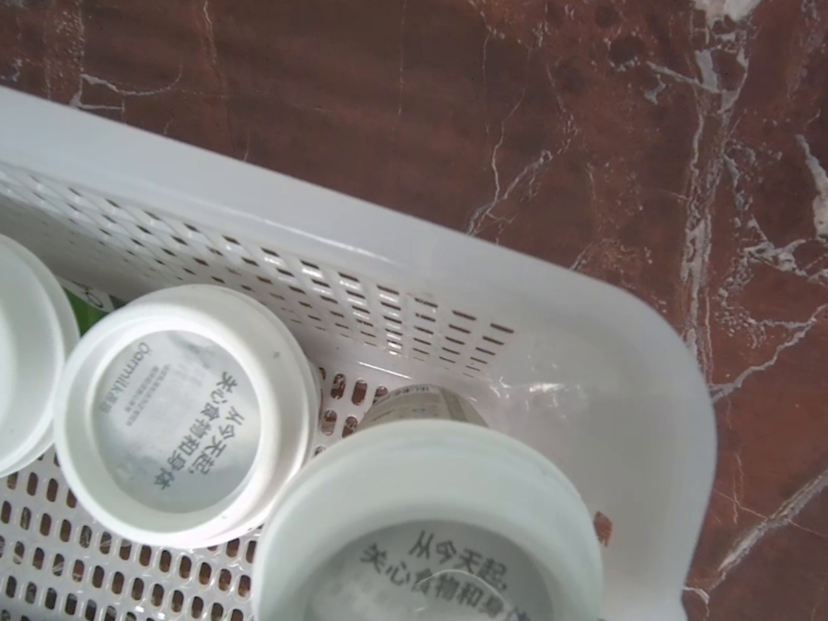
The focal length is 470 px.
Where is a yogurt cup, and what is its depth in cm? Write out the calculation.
Location: (185, 407)
Opposite edges: (103, 524), (260, 306)
Span in pixels = √((260 - 103)² + (524 - 306)²) = 269 px
True span ≈ 7.1 cm
Depth = focal length × true span / span in pixels = 470 × 7.1 / 269 = 12.4 cm
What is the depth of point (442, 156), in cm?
20.4
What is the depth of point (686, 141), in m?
0.202
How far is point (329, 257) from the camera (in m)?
0.110
